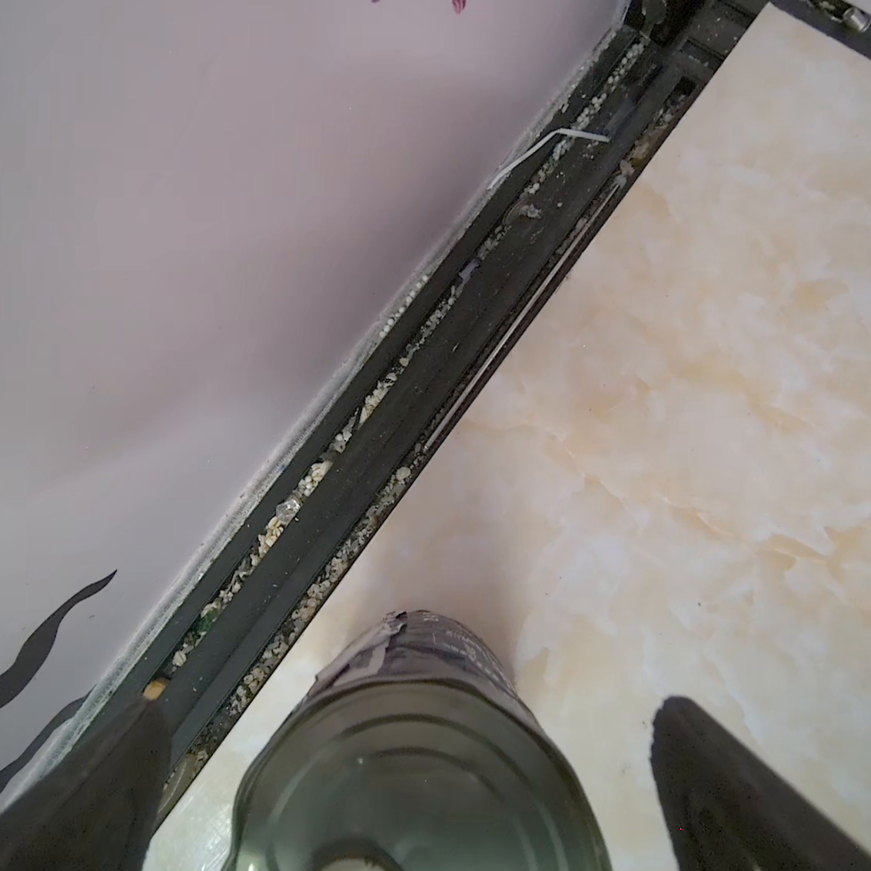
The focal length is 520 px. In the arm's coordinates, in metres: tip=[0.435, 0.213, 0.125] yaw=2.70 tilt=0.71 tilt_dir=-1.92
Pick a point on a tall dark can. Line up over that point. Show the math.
Tall dark can: at (424, 798)
Spot straight below the gripper: (401, 727)
Error right in the image ≈ 0.005 m
Error up in the image ≈ -0.012 m
Image right, in the arm's axes = (cos(yaw), sin(yaw)) = (cos(2.70), sin(2.70)) = (-0.904, 0.427)
Image up, in the arm's axes = (-sin(yaw), cos(yaw)) = (-0.427, -0.904)
Move = error right · image right + error up · image up = 0.005 · (-0.904, 0.427) + (-0.012) · (-0.427, -0.904) = (0.001, 0.013) m
Target = tip + move = (0.435, 0.213) + (0.001, 0.013) = (0.436, 0.226) m
Distance to move = √(0.001² + 0.013²) = 0.013 m
Already lined up (within 0.02 m)? 0.013 < 0.02, so yes
